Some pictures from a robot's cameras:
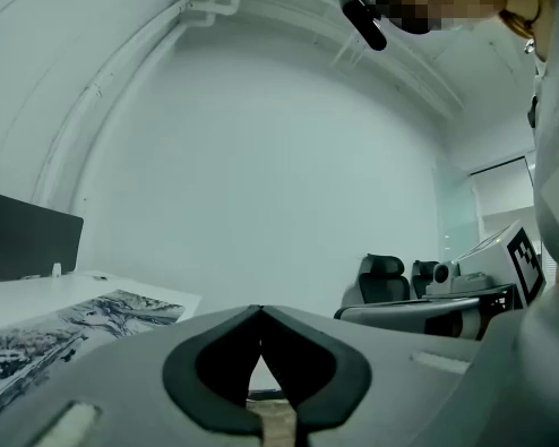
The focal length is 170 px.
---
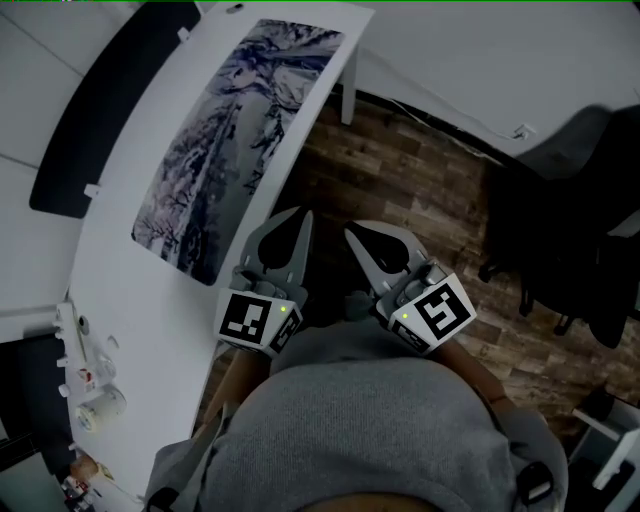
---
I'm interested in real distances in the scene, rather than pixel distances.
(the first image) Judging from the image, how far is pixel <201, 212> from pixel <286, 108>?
39.3 inches

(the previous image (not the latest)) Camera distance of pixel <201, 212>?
34.3 inches

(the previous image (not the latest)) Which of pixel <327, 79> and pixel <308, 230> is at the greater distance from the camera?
Pixel <327, 79>

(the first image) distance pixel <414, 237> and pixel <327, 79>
67.8 inches

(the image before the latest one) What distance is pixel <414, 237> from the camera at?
56.6 inches

